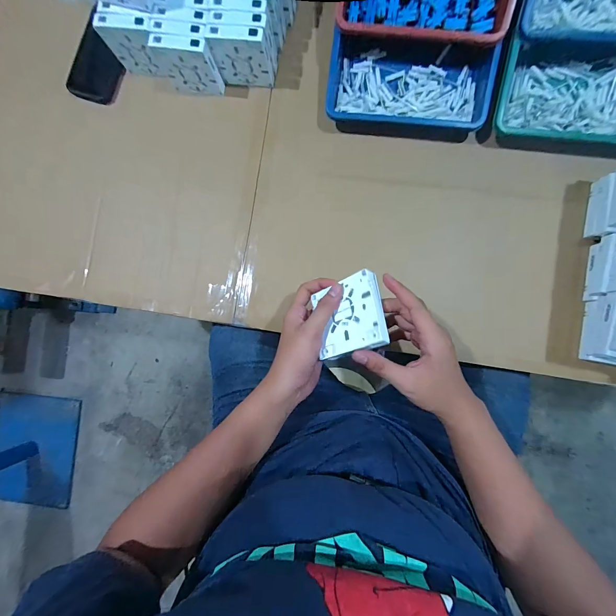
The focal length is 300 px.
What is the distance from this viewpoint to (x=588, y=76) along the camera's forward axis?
43.8 centimetres

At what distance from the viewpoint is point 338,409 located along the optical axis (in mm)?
418

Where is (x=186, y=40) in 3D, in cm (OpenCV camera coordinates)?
(-17.6, -38.7, 43.5)

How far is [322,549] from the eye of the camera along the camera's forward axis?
256 millimetres

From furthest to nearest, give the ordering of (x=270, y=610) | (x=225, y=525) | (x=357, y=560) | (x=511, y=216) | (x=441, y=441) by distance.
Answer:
1. (x=511, y=216)
2. (x=441, y=441)
3. (x=225, y=525)
4. (x=357, y=560)
5. (x=270, y=610)

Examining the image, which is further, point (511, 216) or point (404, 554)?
point (511, 216)

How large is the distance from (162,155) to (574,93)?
654 mm

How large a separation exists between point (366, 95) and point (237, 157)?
23.2cm

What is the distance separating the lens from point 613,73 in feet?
1.414

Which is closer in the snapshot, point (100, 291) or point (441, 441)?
point (441, 441)

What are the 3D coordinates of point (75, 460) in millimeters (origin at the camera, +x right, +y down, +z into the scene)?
(-978, 644, 1264)

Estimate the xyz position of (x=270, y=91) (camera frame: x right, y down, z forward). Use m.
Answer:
(-0.065, -0.370, 0.513)

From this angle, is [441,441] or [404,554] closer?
[404,554]

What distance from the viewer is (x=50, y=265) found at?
0.513 metres

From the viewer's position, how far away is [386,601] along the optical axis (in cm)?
20.6

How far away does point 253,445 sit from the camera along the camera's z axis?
34.1cm

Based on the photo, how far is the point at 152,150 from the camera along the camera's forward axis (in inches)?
20.55

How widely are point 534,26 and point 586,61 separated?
97 mm

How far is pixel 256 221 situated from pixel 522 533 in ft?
1.715

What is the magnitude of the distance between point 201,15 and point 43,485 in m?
1.731

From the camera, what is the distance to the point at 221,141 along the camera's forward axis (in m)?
0.521

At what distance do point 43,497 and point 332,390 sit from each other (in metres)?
1.560

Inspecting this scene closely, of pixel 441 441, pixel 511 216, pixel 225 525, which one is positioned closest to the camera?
pixel 225 525
